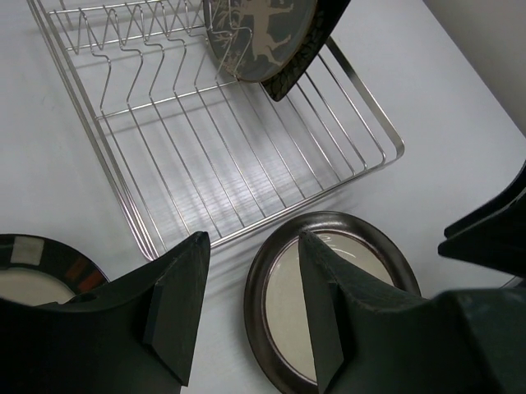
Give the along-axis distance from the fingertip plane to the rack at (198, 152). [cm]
around 23.1cm
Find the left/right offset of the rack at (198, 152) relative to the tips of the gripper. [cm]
left 8.0cm
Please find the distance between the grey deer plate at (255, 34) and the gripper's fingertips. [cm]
around 33.9cm
